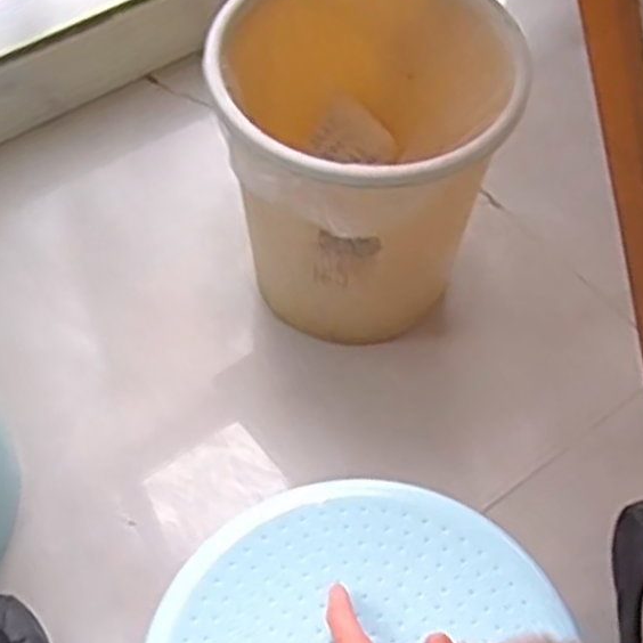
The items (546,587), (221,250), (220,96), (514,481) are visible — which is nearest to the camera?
(546,587)

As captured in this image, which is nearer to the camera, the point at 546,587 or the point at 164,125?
the point at 546,587

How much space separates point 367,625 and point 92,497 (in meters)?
0.38

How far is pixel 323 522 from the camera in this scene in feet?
1.72

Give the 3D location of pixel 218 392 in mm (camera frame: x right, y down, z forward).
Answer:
(-101, 70, 871)

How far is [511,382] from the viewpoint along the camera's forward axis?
34.17 inches

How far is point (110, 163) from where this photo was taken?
0.99 metres

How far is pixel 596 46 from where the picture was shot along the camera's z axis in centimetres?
67.4

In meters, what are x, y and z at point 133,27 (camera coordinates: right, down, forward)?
(-0.208, -0.325, 1.015)

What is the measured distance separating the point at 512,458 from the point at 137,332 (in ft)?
1.27

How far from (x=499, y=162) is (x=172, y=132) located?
1.200 ft

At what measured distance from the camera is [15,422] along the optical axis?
819 millimetres

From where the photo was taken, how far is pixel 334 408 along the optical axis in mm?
860

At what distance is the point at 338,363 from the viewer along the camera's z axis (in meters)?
0.88

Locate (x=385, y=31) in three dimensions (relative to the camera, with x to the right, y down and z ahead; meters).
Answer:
(0.060, -0.269, 0.850)

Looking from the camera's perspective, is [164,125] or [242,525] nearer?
[242,525]

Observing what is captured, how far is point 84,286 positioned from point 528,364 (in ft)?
1.47

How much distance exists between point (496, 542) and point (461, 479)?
318 mm

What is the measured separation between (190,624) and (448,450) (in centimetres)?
40.7

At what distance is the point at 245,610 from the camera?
0.50 meters

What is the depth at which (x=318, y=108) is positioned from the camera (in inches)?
34.85

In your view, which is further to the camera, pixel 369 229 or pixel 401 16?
pixel 401 16

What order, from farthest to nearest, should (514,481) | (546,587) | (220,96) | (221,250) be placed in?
(221,250) > (514,481) > (220,96) > (546,587)
